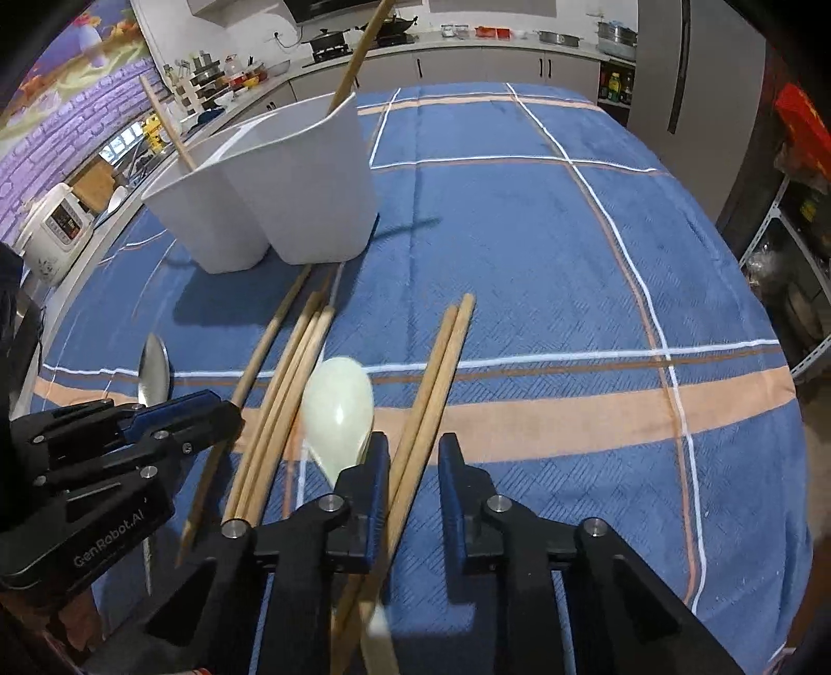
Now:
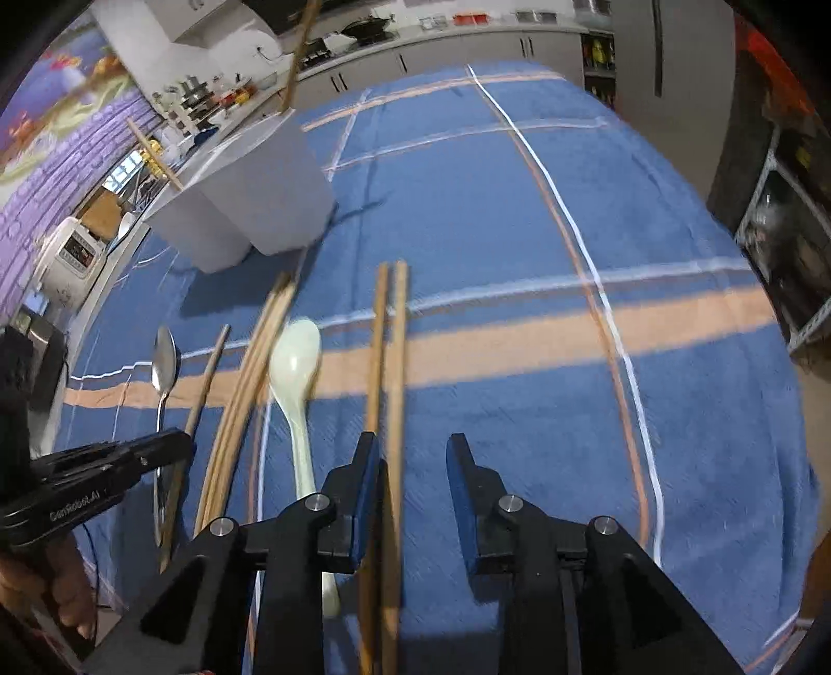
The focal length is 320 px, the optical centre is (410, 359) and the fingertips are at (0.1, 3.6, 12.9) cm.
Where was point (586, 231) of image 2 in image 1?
[654, 295]
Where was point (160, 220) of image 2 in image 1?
[163, 201]
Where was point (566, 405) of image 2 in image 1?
[640, 485]
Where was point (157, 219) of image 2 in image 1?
[160, 199]
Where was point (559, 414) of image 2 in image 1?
[634, 493]
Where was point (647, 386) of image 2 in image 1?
[702, 464]
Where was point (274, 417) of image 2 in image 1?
[311, 481]
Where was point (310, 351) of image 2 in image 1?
[360, 404]
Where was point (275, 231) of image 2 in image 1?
[305, 236]
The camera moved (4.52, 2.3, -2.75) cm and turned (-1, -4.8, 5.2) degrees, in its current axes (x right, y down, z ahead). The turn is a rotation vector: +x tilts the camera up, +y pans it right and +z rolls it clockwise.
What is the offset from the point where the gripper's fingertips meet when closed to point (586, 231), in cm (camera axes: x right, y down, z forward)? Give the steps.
In image 1: (654, 295)
Lens distortion: too large to triangulate
Estimated depth ~ 15.8 cm
Right of the camera ~ 10.4 cm
Down from the camera ~ -7.6 cm
From the fingertips = (right, down, depth) - fingertips = (10.4, -7.6, 15.8) - (0.1, 3.6, 12.9) = (10.3, -11.2, 2.9) cm
Would closing now pinch that exact spot? no
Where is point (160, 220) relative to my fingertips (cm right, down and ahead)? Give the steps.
In image 1: (163, 201)
Lens distortion: too large to triangulate
Estimated depth ~ 17.8 cm
Right of the camera ~ -20.0 cm
Down from the camera ~ -11.0 cm
From the fingertips = (right, down, depth) - fingertips = (-20.0, -11.0, 17.8) - (0.1, 3.6, 12.9) = (-20.1, -14.6, 4.9) cm
Would closing now pinch that exact spot? no
